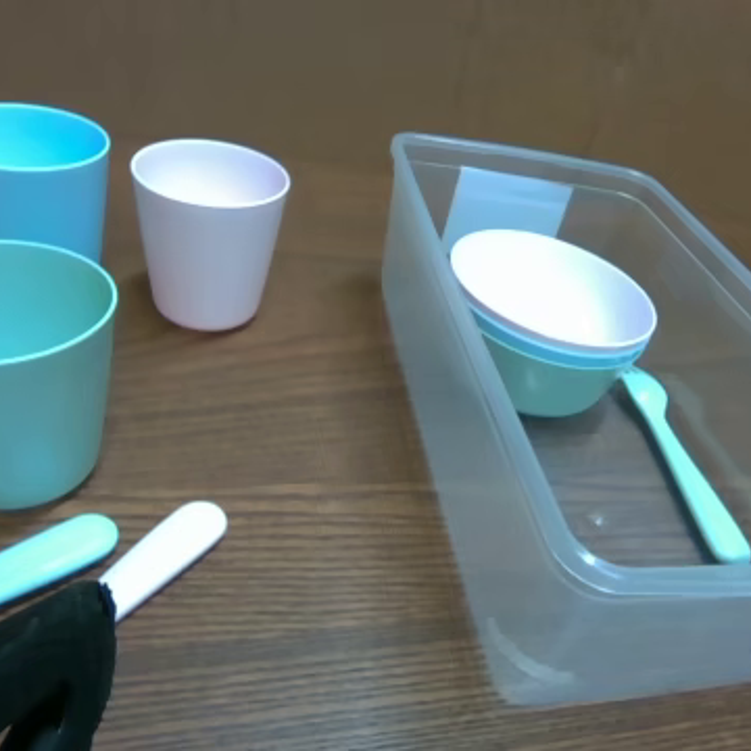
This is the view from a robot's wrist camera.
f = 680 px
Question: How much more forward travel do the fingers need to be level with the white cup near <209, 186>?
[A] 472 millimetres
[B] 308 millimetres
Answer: B

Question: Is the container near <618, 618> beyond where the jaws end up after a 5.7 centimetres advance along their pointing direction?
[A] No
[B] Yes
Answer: B

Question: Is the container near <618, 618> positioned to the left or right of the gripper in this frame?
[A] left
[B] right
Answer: B

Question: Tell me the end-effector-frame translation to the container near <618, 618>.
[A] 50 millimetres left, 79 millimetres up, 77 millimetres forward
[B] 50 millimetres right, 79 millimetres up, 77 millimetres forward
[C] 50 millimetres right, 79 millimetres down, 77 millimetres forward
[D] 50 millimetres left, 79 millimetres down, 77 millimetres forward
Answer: C

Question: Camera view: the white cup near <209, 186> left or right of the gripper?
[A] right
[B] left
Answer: B

